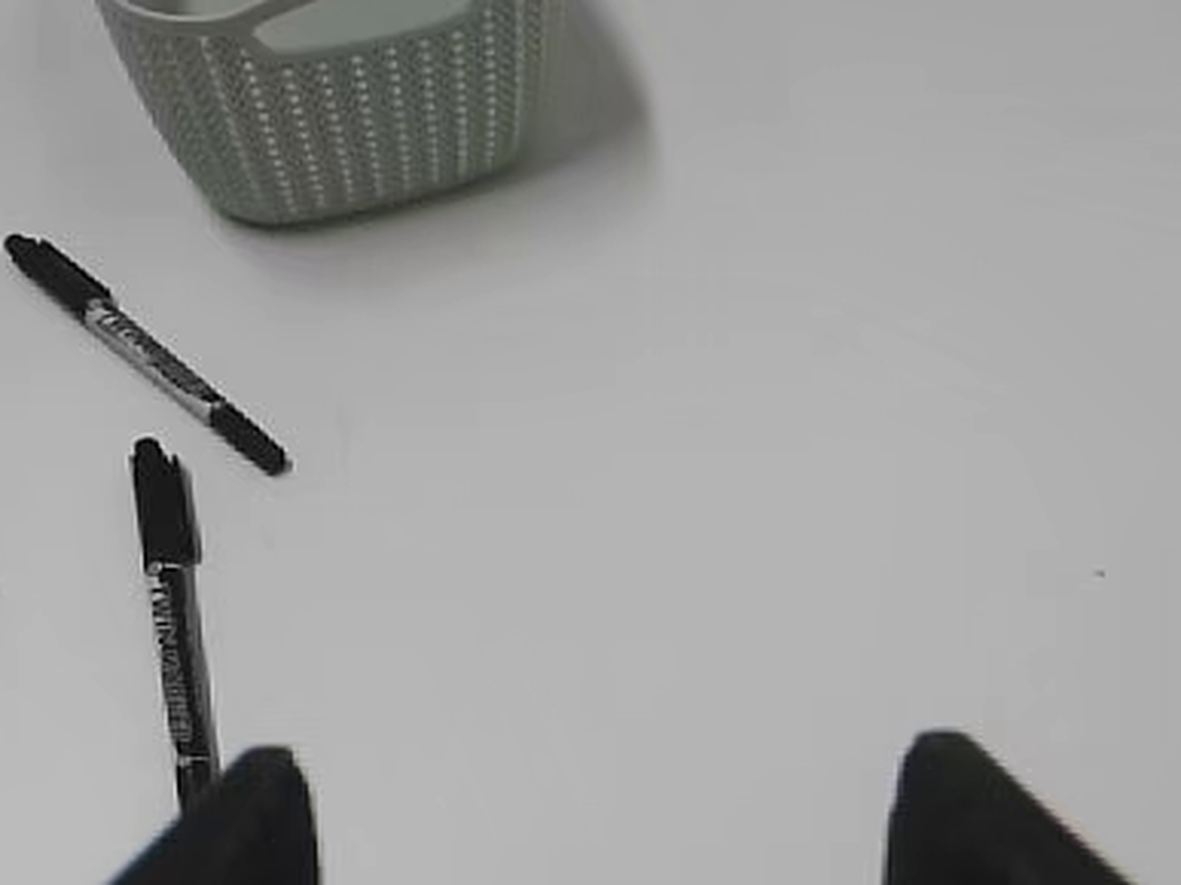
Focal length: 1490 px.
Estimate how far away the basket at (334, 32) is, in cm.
46.1
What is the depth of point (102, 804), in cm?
38.5
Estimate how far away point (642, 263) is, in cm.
50.0
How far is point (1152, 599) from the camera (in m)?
0.414
